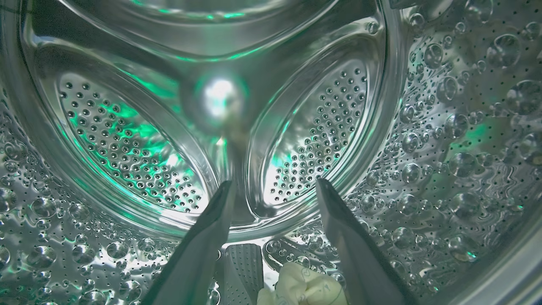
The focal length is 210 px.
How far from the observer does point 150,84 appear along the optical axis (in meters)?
0.27

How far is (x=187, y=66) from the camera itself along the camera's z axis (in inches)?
10.22

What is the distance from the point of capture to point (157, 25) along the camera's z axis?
23.2 cm

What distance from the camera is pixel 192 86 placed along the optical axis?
0.884 ft

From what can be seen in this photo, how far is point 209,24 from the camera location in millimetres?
238

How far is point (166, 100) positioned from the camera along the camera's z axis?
0.27m

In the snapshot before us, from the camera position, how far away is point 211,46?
0.25 m

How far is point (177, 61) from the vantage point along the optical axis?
0.840ft
